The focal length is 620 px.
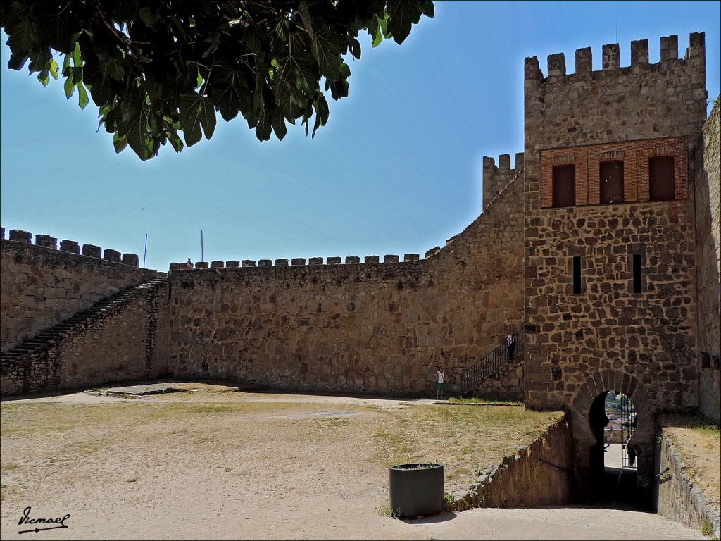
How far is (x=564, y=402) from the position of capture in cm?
1631

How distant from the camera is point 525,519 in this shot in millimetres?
7156

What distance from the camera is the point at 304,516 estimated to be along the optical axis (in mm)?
7211

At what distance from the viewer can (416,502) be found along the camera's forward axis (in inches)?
289

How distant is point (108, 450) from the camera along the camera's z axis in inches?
173

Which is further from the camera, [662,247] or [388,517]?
[662,247]

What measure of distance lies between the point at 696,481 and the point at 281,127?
336 inches

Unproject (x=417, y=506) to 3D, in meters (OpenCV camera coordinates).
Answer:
(0.67, 2.78, 7.35)

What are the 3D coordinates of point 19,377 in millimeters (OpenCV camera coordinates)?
(-2109, 660, 3852)

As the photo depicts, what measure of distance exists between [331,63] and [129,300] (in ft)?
67.0

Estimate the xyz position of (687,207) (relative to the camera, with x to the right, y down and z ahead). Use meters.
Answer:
(8.15, -1.57, 15.53)

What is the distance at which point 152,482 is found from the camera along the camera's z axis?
20.6 feet

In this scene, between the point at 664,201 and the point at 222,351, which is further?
the point at 222,351

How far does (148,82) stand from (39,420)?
205 cm

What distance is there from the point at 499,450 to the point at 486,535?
4863 mm

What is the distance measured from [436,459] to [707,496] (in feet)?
12.9

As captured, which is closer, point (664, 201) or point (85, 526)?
point (85, 526)

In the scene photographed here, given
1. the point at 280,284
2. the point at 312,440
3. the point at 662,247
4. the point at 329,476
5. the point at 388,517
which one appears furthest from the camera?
the point at 280,284

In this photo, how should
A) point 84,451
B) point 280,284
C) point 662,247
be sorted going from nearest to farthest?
point 84,451
point 662,247
point 280,284

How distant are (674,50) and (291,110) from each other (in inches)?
636

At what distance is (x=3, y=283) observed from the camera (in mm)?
10133

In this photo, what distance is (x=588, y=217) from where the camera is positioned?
1652cm

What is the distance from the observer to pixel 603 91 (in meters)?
16.6
